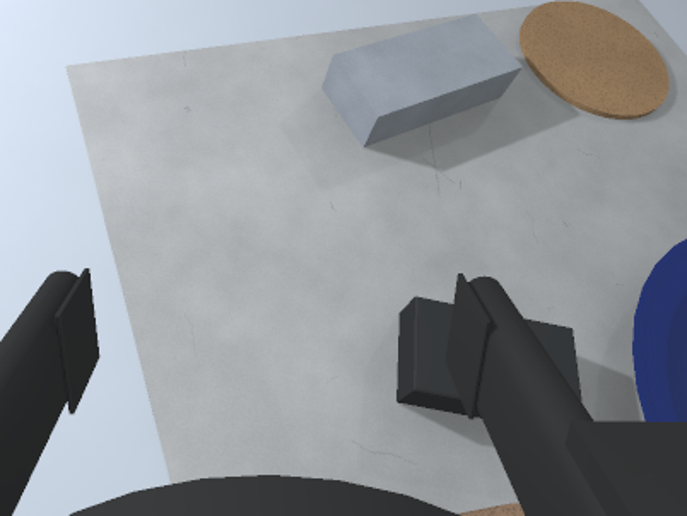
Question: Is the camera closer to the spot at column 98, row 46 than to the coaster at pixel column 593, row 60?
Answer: Yep.

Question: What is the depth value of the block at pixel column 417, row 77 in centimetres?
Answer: 32.4 centimetres.

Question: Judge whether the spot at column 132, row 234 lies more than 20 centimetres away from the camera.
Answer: Yep.

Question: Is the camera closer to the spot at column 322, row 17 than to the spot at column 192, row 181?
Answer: Nope.

